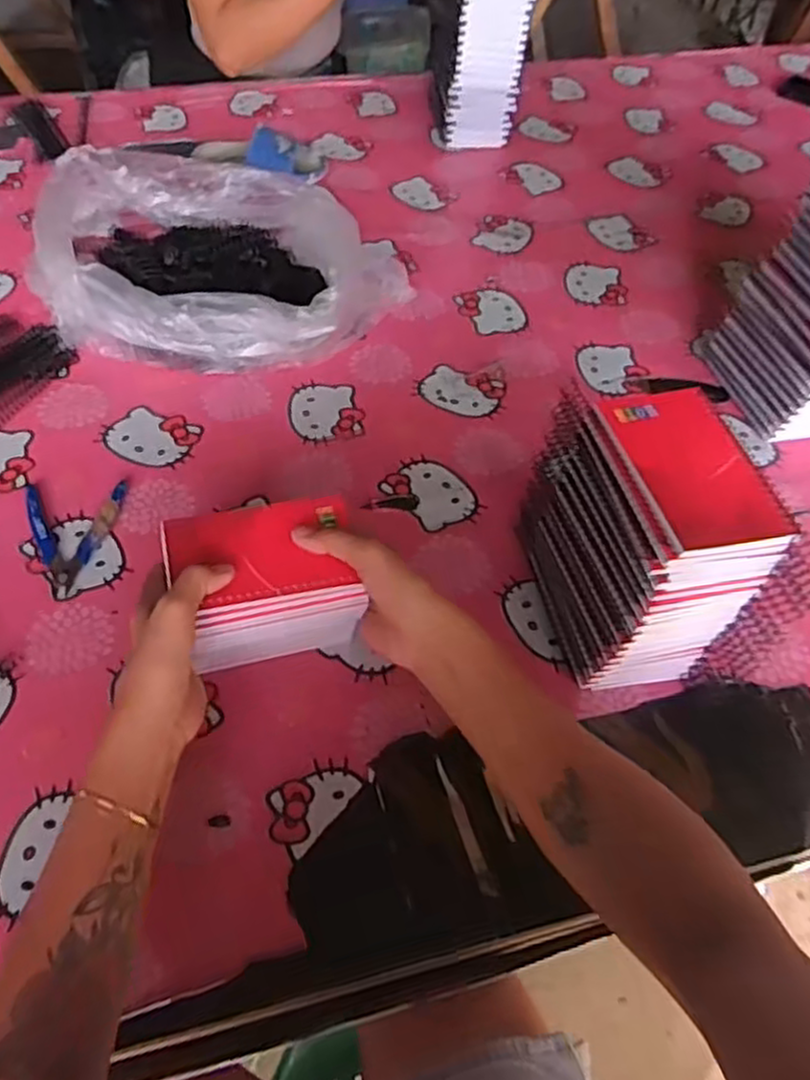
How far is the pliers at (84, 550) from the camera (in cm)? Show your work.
Edge pixels: (126, 480), (58, 595)
True span across the view: about 11.5 cm
Apparent span = sqrt((126 - 58)^2 + (595 - 480)^2) = 134 px
Focal length: about 750 px
Distance from the camera = focal length * true span / apparent span = 750 * 11.5 / 134 = 64.4 cm
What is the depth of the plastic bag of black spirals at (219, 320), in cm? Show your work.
Edge pixels: (33, 238), (412, 294)
True span across the view: about 41.4 cm
Apparent span = sqrt((412 - 33)^2 + (294 - 238)^2) = 383 px
Distance from the camera = focal length * true span / apparent span = 750 * 41.4 / 383 = 81.1 cm
